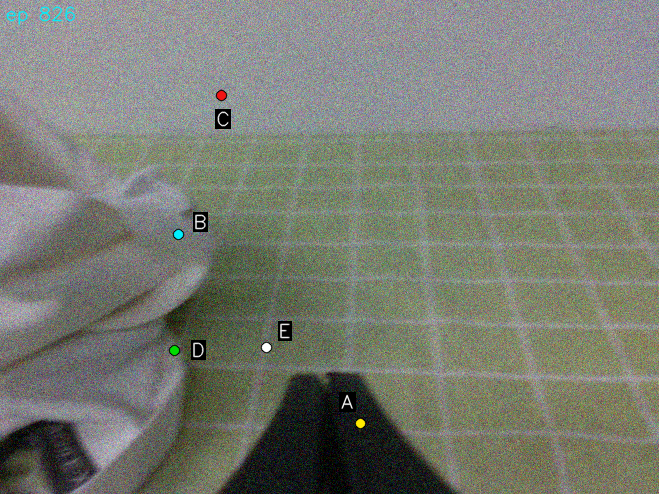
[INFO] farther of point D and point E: Point E
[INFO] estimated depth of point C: 58 cm
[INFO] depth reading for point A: 9 cm
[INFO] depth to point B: 26 cm
